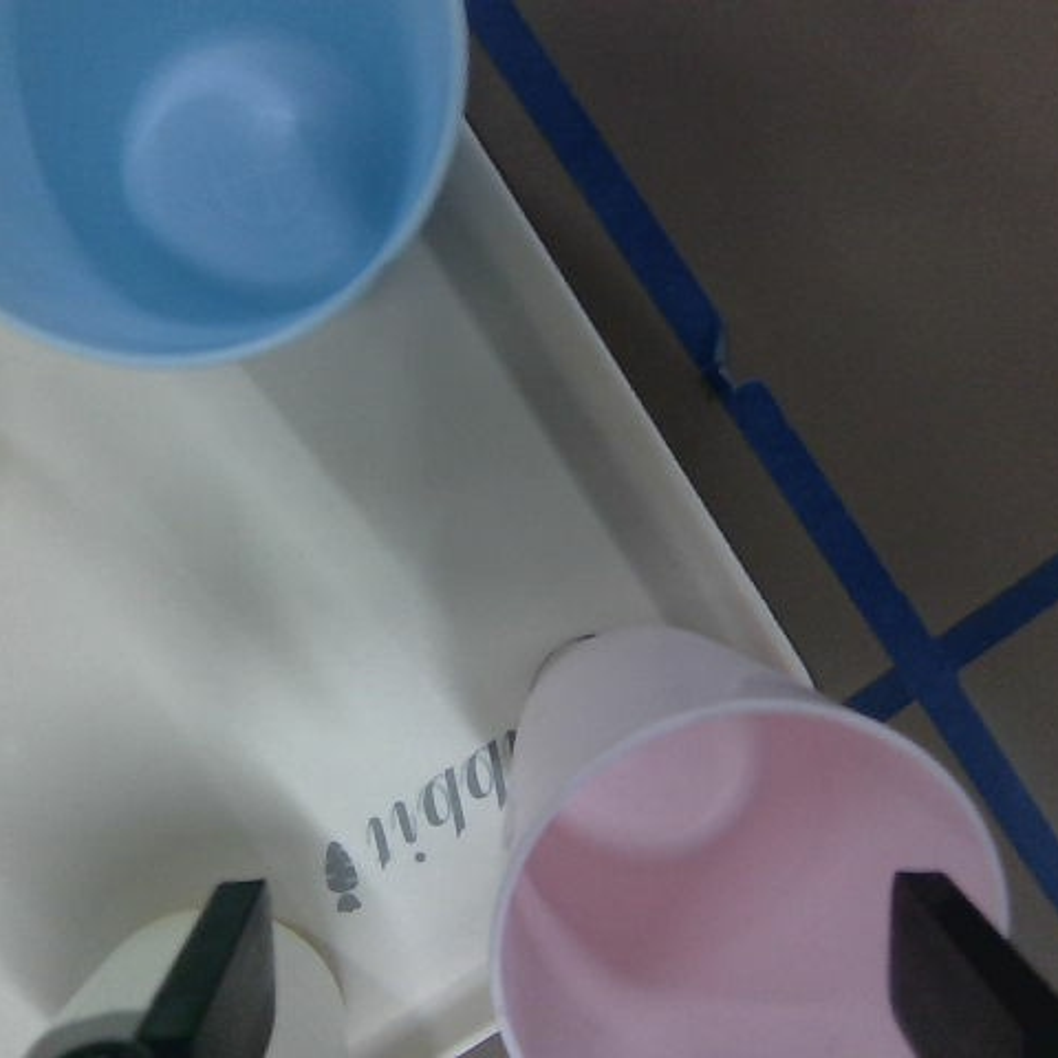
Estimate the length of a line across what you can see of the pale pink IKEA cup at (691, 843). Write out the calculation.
Physical size ≈ 6.9 cm
Edges: (512, 843), (992, 843)
Apparent size = 992 - 512 = 480 px
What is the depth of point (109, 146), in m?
0.192
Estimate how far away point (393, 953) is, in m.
0.235
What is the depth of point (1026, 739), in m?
0.240
